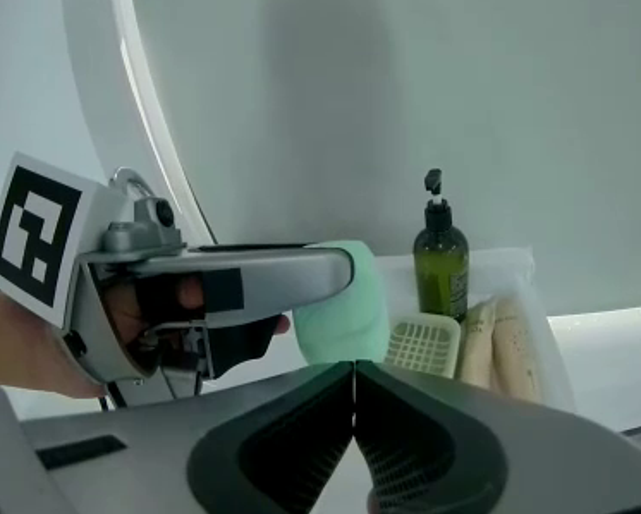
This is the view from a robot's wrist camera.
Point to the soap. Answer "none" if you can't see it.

(341, 305)

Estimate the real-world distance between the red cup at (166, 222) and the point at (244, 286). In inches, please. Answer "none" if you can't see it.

none

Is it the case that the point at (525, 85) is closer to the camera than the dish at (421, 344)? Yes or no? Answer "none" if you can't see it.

No.

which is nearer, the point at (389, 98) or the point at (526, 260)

point at (526, 260)

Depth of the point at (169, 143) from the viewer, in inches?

25

